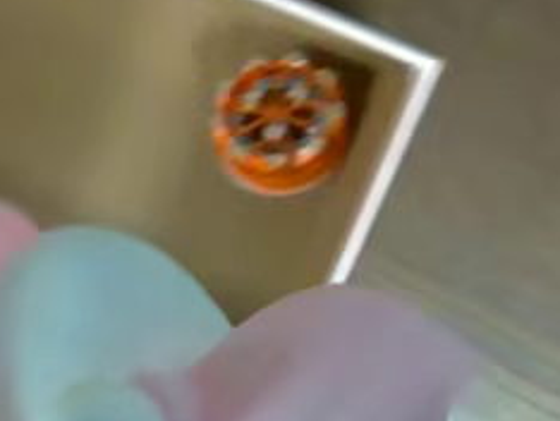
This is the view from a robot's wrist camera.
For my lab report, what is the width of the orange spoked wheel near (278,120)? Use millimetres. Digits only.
51
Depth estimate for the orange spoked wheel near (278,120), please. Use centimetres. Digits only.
29.3
